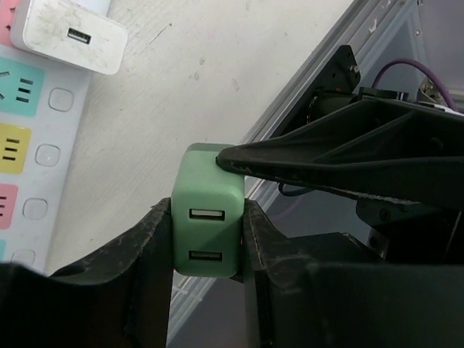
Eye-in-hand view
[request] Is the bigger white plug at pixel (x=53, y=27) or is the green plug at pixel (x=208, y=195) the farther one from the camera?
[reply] the bigger white plug
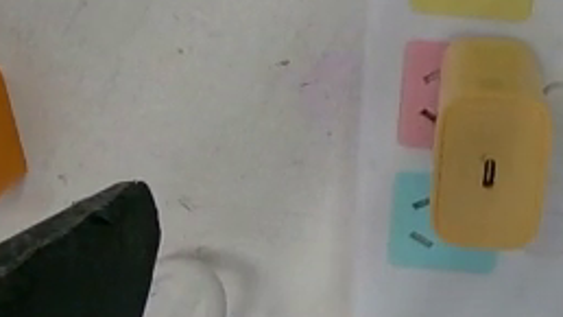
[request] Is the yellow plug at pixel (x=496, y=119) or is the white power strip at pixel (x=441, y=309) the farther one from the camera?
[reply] the white power strip
